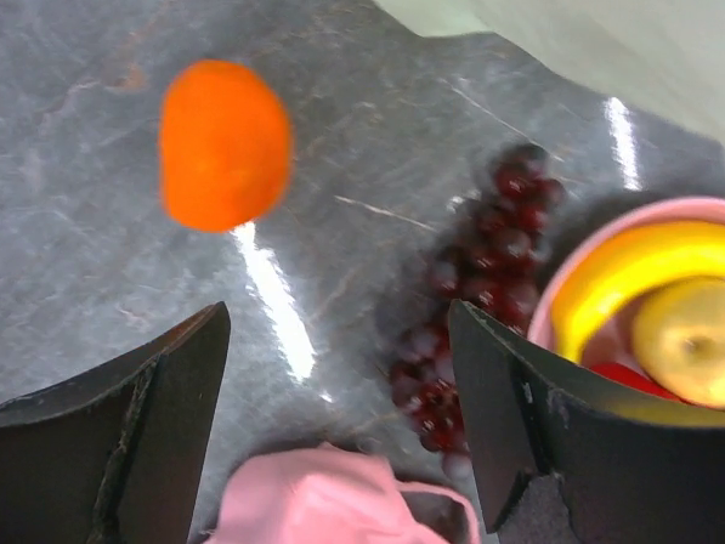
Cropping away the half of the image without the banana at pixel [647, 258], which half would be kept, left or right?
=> right
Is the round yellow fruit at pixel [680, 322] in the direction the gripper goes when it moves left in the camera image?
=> no
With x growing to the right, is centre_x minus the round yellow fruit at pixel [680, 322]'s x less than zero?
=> yes
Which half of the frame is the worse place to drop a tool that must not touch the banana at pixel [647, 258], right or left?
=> right
